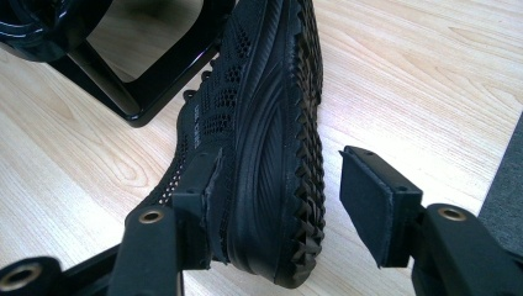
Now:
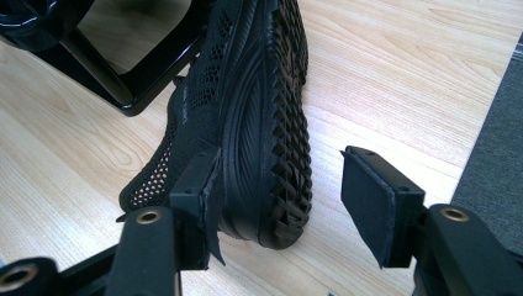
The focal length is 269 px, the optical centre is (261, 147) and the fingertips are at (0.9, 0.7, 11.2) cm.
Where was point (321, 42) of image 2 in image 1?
[336, 57]
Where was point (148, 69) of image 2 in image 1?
[156, 78]
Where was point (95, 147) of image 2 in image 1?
[99, 158]
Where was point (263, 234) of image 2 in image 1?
[279, 276]
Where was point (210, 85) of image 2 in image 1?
[226, 110]
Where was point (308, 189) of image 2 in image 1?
[322, 218]
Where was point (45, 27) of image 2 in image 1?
[51, 39]
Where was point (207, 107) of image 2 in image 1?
[223, 136]
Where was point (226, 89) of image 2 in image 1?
[244, 117]
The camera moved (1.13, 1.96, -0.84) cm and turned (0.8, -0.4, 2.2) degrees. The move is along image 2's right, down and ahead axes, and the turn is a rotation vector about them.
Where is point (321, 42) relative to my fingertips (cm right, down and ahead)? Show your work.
In image 1: (336, 57)
Lens distortion: small
Corrected for the turn = (336, 57) rotated by (-0.8, 0.4, -2.2) degrees = (334, 58)
Disparity in y = 58 − 42 = 16 px
Pixels from centre = 58 − 147 = -89 px
Depth = (focal length × move down − pixels from centre × move ahead) / disparity = (269 × 1.96 − (-89) × (-0.84)) / 16 = (527.24 − 74.76) / 16 = 452.48 / 16 = 28.3 cm
Right of the camera = (x − centre x) × depth / focal length = (321 − 261) × 28.3 / 269 = 6.3 cm
Down from the camera = (y − centre y) × depth / focal length = (42 − 147) × 28.3 / 269 = -11.0 cm
From the fingertips = (right, down, depth) − fingertips = (6.3, -11.0, 28.3) − (0.9, 0.7, 11.2) = (5.4, -11.7, 17.1) cm
Between the fingers? no
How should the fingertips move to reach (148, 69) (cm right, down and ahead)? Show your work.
In image 1: (156, 78)
Lens distortion: small
Corrected for the turn = (156, 78) rotated by (-0.8, 0.4, -2.2) degrees = (156, 86)
Disparity in y = 86 − 69 = 17 px
Pixels from centre = 86 − 147 = -61 px
Depth = (focal length × move down − pixels from centre × move ahead) / disparity = (269 × 1.96 − (-61) × (-0.84)) / 17 = (527.24 − 51.24) / 17 = 476 / 17 = 28.0 cm
Right of the camera = (x − centre x) × depth / focal length = (148 − 261) × 28.0 / 269 = -11.8 cm
Down from the camera = (y − centre y) × depth / focal length = (69 − 147) × 28.0 / 269 = -8.1 cm
From the fingertips = (right, down, depth) − fingertips = (-11.8, -8.1, 28.0) − (0.9, 0.7, 11.2) = (-12.7, -8.8, 16.8) cm
Between the fingers? no
